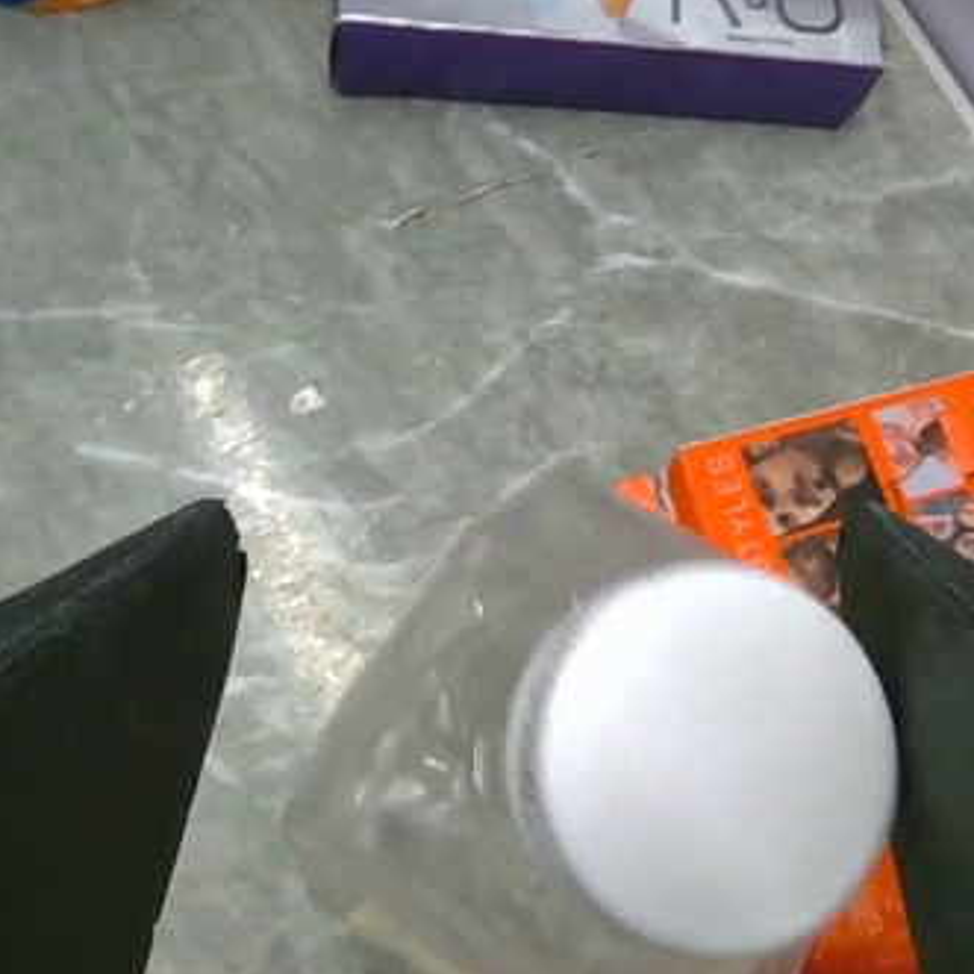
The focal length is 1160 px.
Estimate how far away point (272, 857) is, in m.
0.318
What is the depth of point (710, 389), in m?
0.389
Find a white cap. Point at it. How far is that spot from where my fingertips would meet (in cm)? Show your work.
Where the fingertips would meet: pixel (533, 532), depth ~ 14.9 cm
White cap: pixel (707, 775), depth ~ 11.6 cm
Forward = object depth - fingertip depth = 11.6 - 14.9 = -3.3 cm
Right of the fingertips ~ 1.9 cm
Down from the fingertips ~ 2.1 cm
Straight-line distance = sqrt(forward**2 + right**2 + down**2) = sqrt((-3.3)**2 + 1.9**2 + 2.1**2) = 4.3 cm
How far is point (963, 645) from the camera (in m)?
0.103
